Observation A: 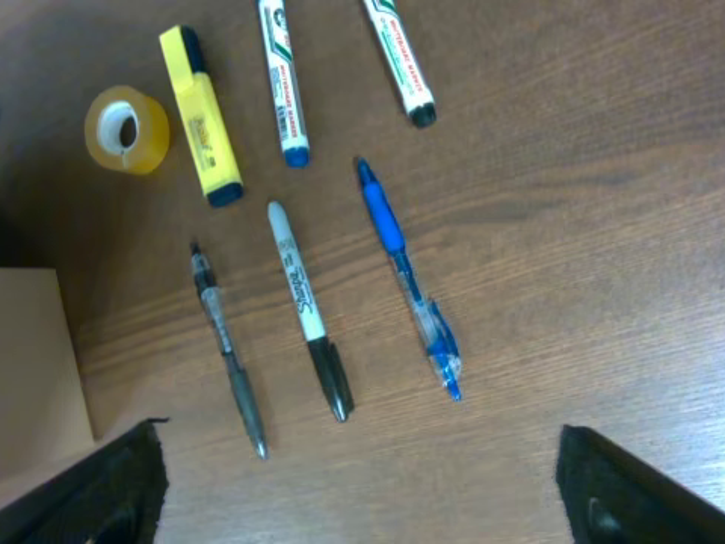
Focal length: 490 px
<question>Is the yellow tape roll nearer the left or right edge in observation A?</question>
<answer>Left.</answer>
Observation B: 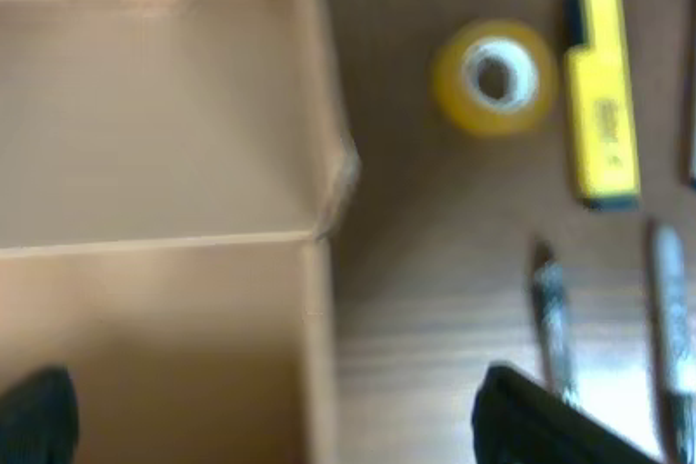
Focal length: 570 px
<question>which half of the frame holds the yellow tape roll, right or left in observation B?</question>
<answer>Right.</answer>
